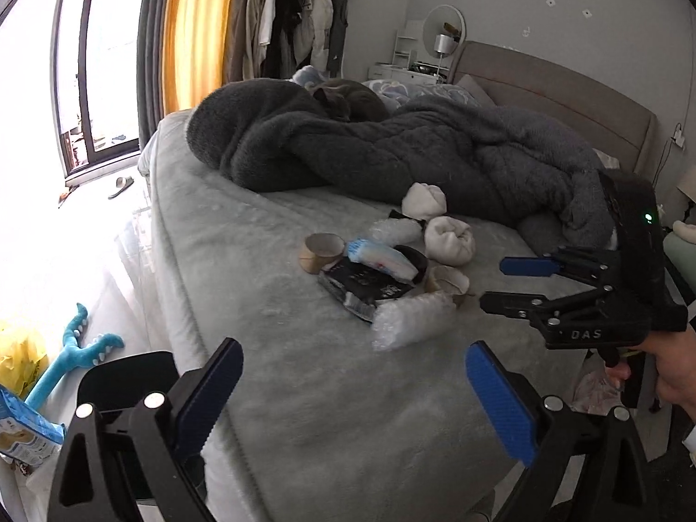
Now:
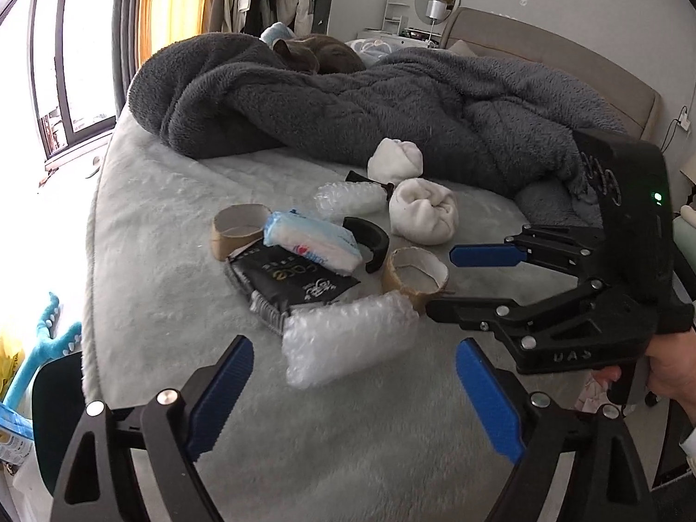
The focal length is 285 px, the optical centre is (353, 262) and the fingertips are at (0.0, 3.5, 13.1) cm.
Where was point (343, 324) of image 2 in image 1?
[415, 307]
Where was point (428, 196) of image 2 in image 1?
[453, 230]
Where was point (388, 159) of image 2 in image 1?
[420, 200]
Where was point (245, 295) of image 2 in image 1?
[339, 295]
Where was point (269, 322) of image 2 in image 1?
[360, 312]
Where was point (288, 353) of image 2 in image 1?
[377, 330]
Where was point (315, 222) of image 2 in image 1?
[385, 248]
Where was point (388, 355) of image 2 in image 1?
[440, 330]
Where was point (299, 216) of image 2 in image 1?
[373, 243]
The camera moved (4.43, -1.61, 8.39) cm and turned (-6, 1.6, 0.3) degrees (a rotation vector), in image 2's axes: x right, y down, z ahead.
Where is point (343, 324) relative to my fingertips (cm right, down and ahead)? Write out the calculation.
Same point in image 1: (415, 307)
Lens distortion: small
Corrected for the turn = (415, 307) rotated by (6, -1.6, -0.3) degrees = (406, 276)
Parallax in x = 406 − 343 = 63 px
Pixels from centre = 406 − 353 = 53 px
Depth = (focal length × move right − pixels from centre × move ahead) ÷ parallax = (285 × 4.43 − 53 × 8.39) ÷ 63 = (1262.55 − 444.67) ÷ 63 = 817.88 ÷ 63 = 13.0 cm
Right of the camera = (x − centre x) × depth ÷ focal length = (343 − 353) × 13.0 ÷ 285 = -0.5 cm
Down from the camera = (y − centre y) × depth ÷ focal length = (324 − 262) × 13.0 ÷ 285 = 2.8 cm
From the fingertips = (right, down, depth) − fingertips = (-0.5, 2.8, 13.0) − (0.0, 3.5, 13.1) = (-0.5, -0.7, -0.1) cm
Is that point where the fingertips would close? yes
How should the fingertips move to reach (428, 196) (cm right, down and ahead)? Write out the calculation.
Same point in image 1: (453, 230)
Lens distortion: too large to triangulate
Depth ≈ 22.9 cm
Right of the camera ≈ 6.3 cm
Down from the camera ≈ -5.5 cm
From the fingertips = (right, down, depth) − fingertips = (6.3, -5.5, 22.9) − (0.0, 3.5, 13.1) = (6.3, -9.0, 9.8) cm
Is that point where the fingertips would close? no
